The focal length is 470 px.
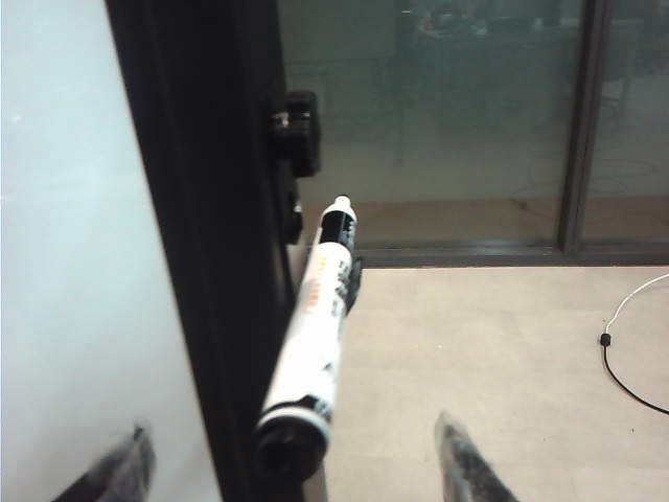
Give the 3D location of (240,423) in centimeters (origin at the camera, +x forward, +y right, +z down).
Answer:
(14.5, -3.0, 5.3)

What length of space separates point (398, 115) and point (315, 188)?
0.408m

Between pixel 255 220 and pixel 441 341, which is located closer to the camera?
pixel 255 220

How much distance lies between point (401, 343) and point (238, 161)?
1404mm

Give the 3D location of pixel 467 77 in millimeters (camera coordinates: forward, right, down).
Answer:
(1619, 432, -582)

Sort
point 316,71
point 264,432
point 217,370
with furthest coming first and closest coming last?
point 316,71 > point 217,370 > point 264,432

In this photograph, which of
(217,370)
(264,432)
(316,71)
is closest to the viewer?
(264,432)

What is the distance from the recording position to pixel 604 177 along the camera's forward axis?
5.719 feet

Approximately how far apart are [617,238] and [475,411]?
106.0 centimetres

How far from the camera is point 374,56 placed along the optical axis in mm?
1599

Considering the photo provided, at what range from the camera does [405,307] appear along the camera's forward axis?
5.386 feet

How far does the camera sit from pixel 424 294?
1.715 meters

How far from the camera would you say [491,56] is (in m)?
1.589

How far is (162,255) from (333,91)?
1.613 metres

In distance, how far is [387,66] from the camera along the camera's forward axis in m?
1.611

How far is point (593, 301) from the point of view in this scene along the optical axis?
164.6 cm

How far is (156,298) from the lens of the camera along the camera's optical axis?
0.142 meters

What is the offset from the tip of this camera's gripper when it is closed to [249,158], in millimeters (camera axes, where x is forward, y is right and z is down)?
(12, -12, -58)

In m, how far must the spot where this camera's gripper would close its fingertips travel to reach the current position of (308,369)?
0.013

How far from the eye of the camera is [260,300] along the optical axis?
0.123 meters

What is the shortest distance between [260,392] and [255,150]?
70 millimetres

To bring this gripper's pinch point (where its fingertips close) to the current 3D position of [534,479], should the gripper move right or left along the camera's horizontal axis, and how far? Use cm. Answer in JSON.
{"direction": "right", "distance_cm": 43.1}

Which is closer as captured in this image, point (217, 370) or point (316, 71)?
point (217, 370)

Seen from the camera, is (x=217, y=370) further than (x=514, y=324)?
No

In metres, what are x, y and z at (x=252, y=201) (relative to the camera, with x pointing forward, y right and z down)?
(0.112, -0.021, -0.011)

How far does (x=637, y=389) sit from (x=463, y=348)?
45.3 cm

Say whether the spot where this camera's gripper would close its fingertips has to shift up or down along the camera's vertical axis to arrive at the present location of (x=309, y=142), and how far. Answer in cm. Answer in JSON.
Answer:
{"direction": "up", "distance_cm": 6.3}
